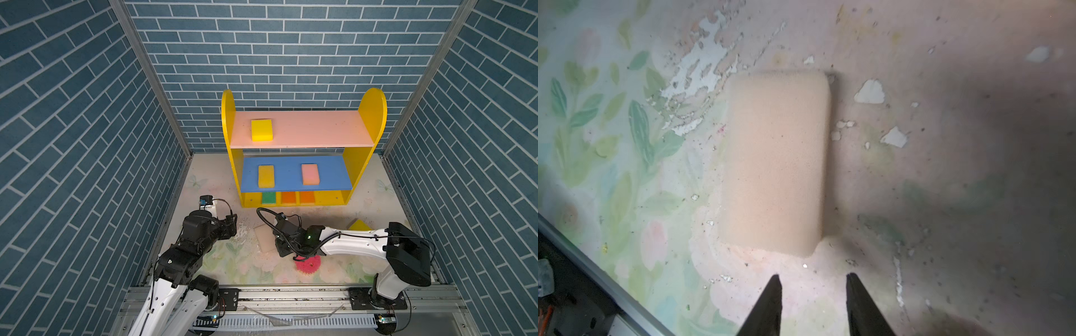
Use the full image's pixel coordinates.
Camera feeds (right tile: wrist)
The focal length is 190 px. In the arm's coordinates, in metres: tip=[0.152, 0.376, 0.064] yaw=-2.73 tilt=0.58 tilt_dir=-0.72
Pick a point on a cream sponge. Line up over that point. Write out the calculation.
Cream sponge: pixel (776, 162)
Spot straight below the gripper: (827, 251)
Offset right in the image ~ -0.031 m
Offset up in the image ~ 0.061 m
Image right, in the arm's axes = (cos(yaw), sin(yaw)) = (cos(-2.73), sin(-2.73)) = (-0.916, -0.400)
Image up, in the arm's axes = (-sin(yaw), cos(yaw)) = (0.400, -0.916)
Move = offset right * image right + offset up * image up = -0.031 * (-0.916, -0.400) + 0.061 * (0.400, -0.916) = (0.053, -0.043) m
New position = tip + move = (0.152, 0.376) + (0.053, -0.043) = (0.205, 0.333) m
Distance to move = sqrt(0.053**2 + (-0.043)**2) = 0.068 m
Already lined up (within 0.02 m)? 0.068 >= 0.02, so no
